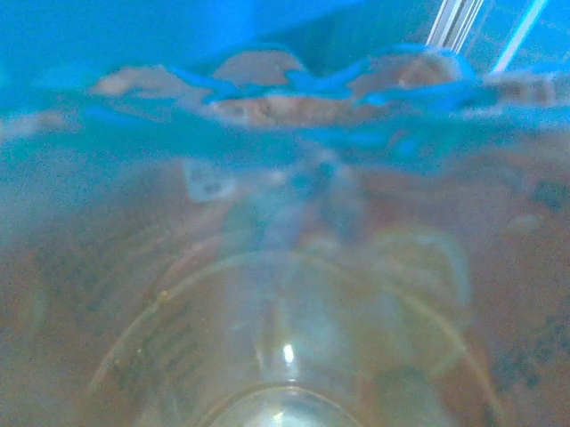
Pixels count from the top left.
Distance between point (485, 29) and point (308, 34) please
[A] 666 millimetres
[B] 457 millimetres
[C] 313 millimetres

C

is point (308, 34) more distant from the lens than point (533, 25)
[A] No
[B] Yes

A

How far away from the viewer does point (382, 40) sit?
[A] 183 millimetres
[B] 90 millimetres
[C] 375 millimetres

C

